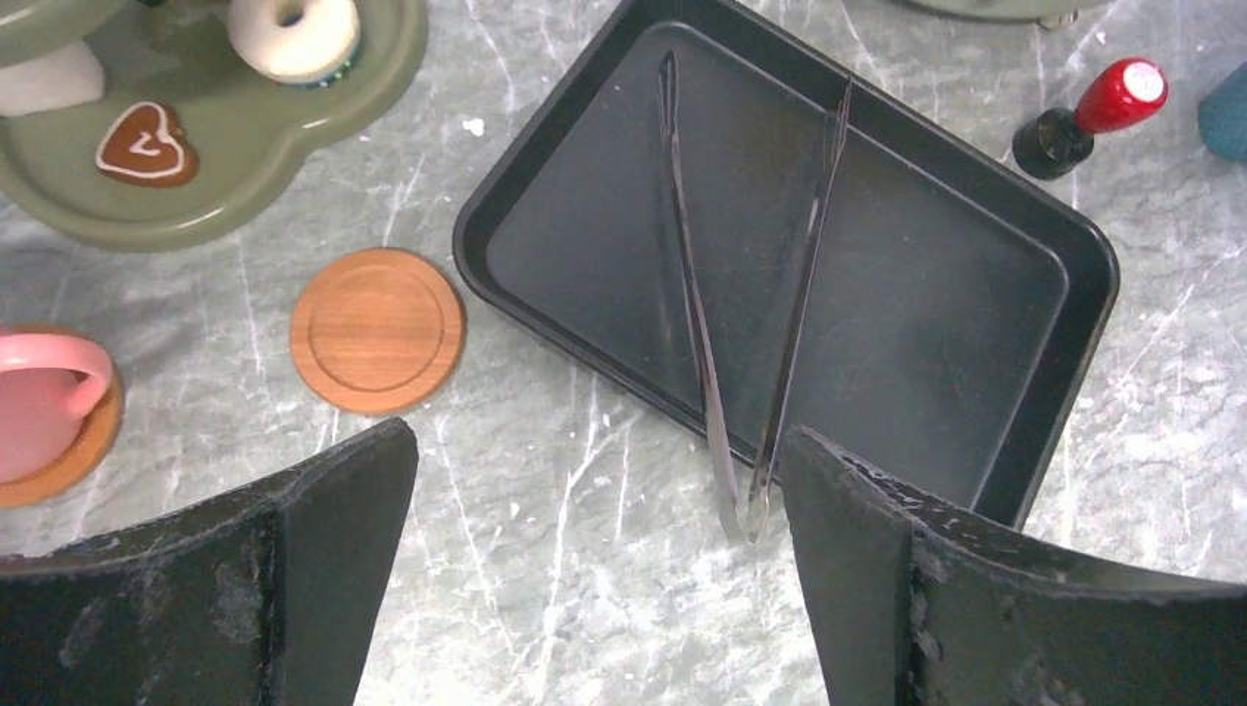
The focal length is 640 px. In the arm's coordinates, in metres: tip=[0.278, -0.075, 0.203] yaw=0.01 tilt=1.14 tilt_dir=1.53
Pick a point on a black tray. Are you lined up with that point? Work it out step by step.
Black tray: pixel (963, 290)
Where the gripper would land, going straight down: (569, 481)
Gap right in the picture ≈ 0.237 m
Gap up in the picture ≈ 0.120 m
Picture right, in the arm's axes = (cos(yaw), sin(yaw)) = (cos(0.01), sin(0.01)) = (1.000, 0.010)
Picture up, in the arm's axes = (-sin(yaw), cos(yaw)) = (-0.010, 1.000)
Move = gap right * picture right + gap up * picture up = 0.237 * (1.000, 0.010) + 0.120 * (-0.010, 1.000) = (0.236, 0.122) m
Target = tip + move = (0.278, -0.075) + (0.236, 0.122) = (0.514, 0.047) m
Length of the move = sqrt(0.236^2 + 0.122^2) = 0.266 m
Lined up (within 0.02 m)? 0.266 >= 0.02, so no
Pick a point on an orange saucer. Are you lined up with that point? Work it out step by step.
Orange saucer: pixel (49, 481)
Where the gripper would land, going straight down: (569, 481)
Gap right in the picture ≈ -0.251 m
Gap up in the picture ≈ -0.006 m
Picture right, in the arm's axes = (cos(yaw), sin(yaw)) = (cos(0.01), sin(0.01)) = (1.000, 0.010)
Picture up, in the arm's axes = (-sin(yaw), cos(yaw)) = (-0.010, 1.000)
Move = gap right * picture right + gap up * picture up = -0.251 * (1.000, 0.010) + (-0.006) * (-0.010, 1.000) = (-0.251, -0.009) m
Target = tip + move = (0.278, -0.075) + (-0.251, -0.009) = (0.027, -0.084) m
Length of the move = sqrt((-0.251)^2 + (-0.009)^2) = 0.251 m
Lined up (within 0.02 m)? 0.251 >= 0.02, so no
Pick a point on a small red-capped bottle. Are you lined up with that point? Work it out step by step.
Small red-capped bottle: pixel (1128, 91)
Where the gripper would land, going straight down: (569, 481)
Gap right in the picture ≈ 0.292 m
Gap up in the picture ≈ 0.208 m
Picture right, in the arm's axes = (cos(yaw), sin(yaw)) = (cos(0.01), sin(0.01)) = (1.000, 0.010)
Picture up, in the arm's axes = (-sin(yaw), cos(yaw)) = (-0.010, 1.000)
Move = gap right * picture right + gap up * picture up = 0.292 * (1.000, 0.010) + 0.208 * (-0.010, 1.000) = (0.290, 0.211) m
Target = tip + move = (0.278, -0.075) + (0.290, 0.211) = (0.568, 0.136) m
Length of the move = sqrt(0.290^2 + 0.211^2) = 0.359 m
Lined up (within 0.02 m)? 0.359 >= 0.02, so no
